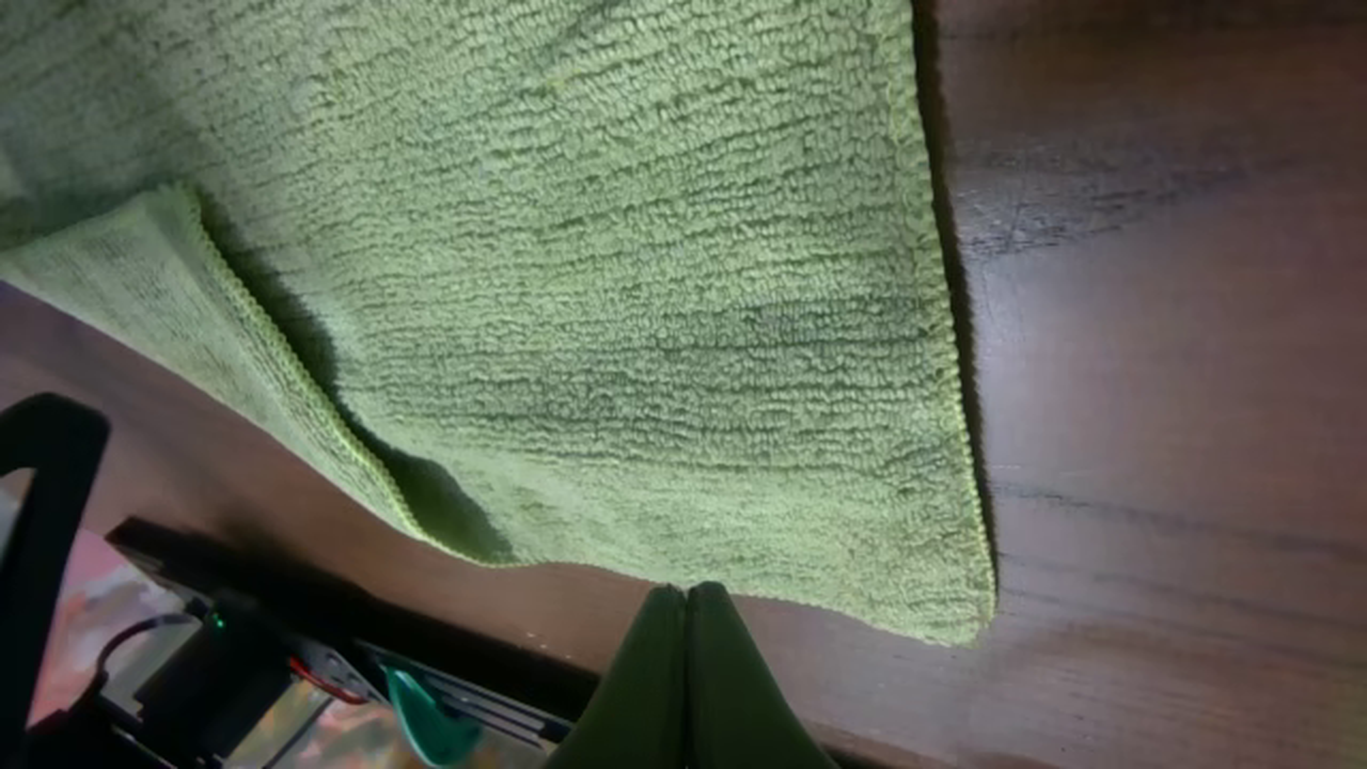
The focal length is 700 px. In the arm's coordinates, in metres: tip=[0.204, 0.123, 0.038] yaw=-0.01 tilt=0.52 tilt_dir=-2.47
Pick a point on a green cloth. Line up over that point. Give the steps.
Green cloth: pixel (567, 306)
Spot straight below the gripper: (786, 405)
Error right in the image ~ -0.048 m
Error up in the image ~ 0.007 m
Image right, in the arm's axes = (cos(yaw), sin(yaw)) = (cos(-0.01), sin(-0.01)) = (1.000, -0.010)
Image up, in the arm's axes = (-sin(yaw), cos(yaw)) = (0.010, 1.000)
Move = error right * image right + error up * image up = -0.048 * (1.000, -0.010) + 0.007 * (0.010, 1.000) = (-0.048, 0.007) m
New position = tip + move = (0.204, 0.123) + (-0.048, 0.007) = (0.156, 0.130) m
Distance to move = sqrt((-0.048)**2 + 0.007**2) = 0.049 m
Lined up to begin with (within 0.02 m)? 0.049 >= 0.02, so no
